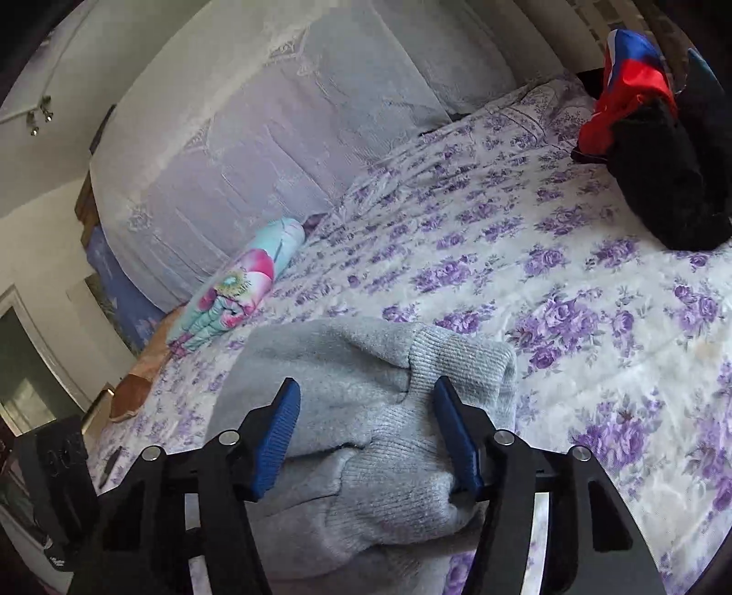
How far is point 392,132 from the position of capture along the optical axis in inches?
26.48

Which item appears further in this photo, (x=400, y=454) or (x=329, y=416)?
(x=329, y=416)

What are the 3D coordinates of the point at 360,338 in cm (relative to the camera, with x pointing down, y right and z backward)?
(1.3, -0.4, -13.8)

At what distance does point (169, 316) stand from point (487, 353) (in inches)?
48.66

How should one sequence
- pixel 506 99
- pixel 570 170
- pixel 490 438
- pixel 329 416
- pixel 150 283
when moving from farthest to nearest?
pixel 150 283
pixel 506 99
pixel 570 170
pixel 329 416
pixel 490 438

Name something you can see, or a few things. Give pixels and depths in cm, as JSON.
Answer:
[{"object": "headboard pillows", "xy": [275, 128], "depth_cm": 73.1}, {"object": "bed", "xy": [526, 256], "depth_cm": 24.6}]

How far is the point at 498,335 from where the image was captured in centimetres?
19.2

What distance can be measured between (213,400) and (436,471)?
0.41 m

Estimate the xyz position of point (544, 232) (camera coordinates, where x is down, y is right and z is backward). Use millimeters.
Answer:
(-88, 196, -259)

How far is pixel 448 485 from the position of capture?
7.8 centimetres

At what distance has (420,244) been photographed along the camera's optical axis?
0.41 m

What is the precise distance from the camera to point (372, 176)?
2.391 ft

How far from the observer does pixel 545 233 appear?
25.5cm

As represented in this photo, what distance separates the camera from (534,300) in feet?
0.65

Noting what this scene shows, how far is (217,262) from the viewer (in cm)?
102.1

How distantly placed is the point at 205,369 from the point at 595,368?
0.61m

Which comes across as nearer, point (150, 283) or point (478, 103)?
point (478, 103)

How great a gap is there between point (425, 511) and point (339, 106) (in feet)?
2.90
